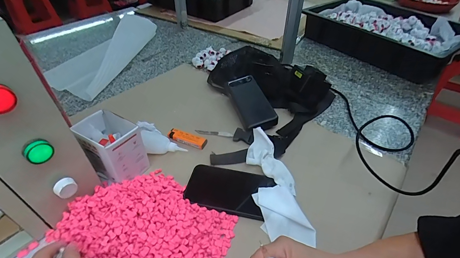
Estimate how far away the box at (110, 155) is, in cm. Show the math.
Opposite edges: (96, 111), (135, 177)
Physical size ≈ 12.7 cm
Apparent size = √((135 - 96)² + (177 - 111)²) = 77 px
Focal length ≈ 250 px
Depth = focal length × physical size / apparent size = 250 × 12.7 / 77 = 41.2 cm
